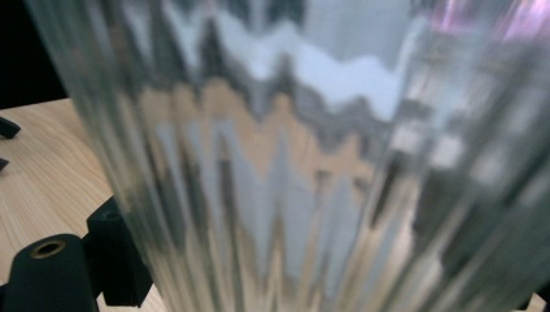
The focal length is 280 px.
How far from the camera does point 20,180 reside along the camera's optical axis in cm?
36.0

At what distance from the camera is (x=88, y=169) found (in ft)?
1.296

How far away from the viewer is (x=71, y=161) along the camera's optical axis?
404 millimetres

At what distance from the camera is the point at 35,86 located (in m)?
1.060

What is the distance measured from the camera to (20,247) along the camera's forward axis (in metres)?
0.281

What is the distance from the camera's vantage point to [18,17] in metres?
0.941

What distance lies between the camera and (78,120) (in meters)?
0.499

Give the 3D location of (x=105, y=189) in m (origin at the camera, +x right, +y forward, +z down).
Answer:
(-0.222, 0.368, 0.044)

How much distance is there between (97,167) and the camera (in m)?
0.403

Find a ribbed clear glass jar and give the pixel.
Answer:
(337, 161)

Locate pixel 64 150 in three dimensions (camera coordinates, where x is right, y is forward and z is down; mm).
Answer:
(-318, 423, -8)
